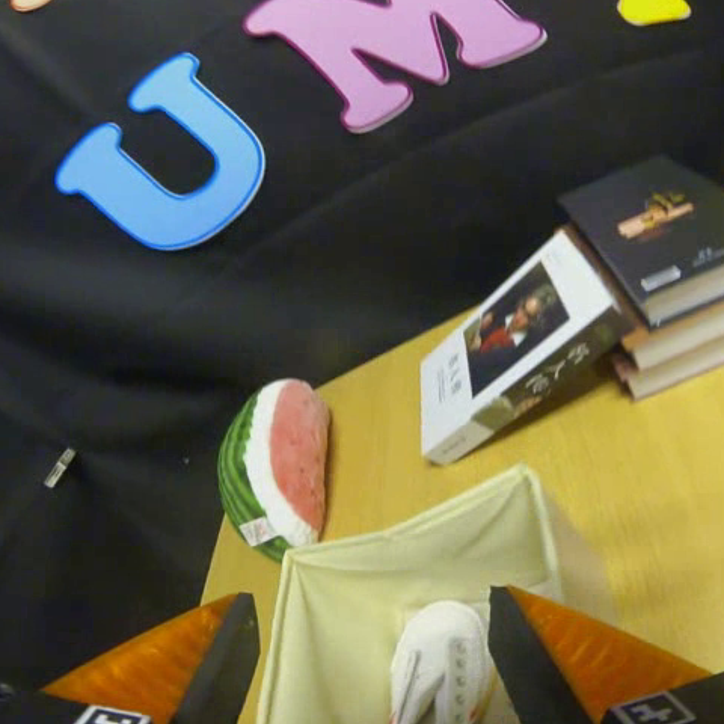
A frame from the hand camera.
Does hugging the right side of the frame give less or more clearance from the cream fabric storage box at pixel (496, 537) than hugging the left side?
Less
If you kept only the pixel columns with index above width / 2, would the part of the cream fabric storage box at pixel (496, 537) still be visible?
Yes
